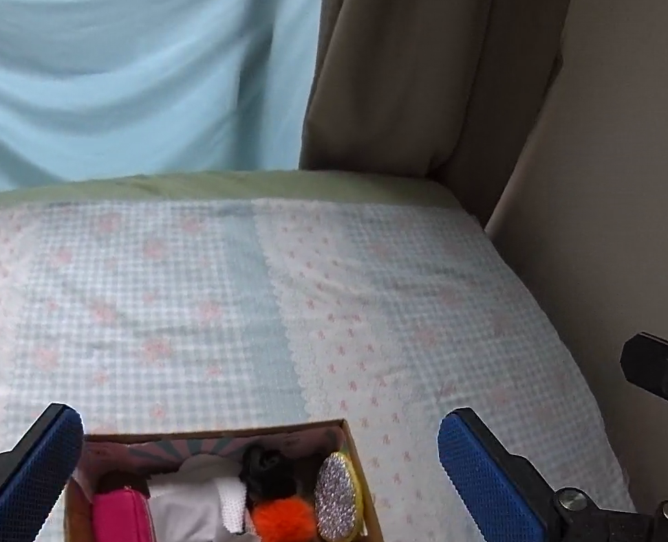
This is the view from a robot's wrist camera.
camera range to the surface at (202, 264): 70.5 centimeters
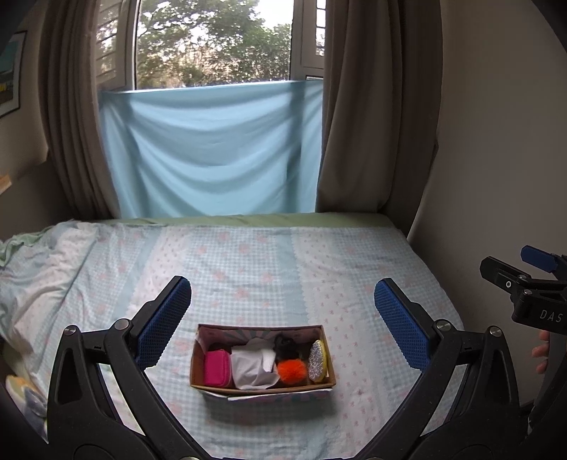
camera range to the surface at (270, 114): 100.0 centimeters
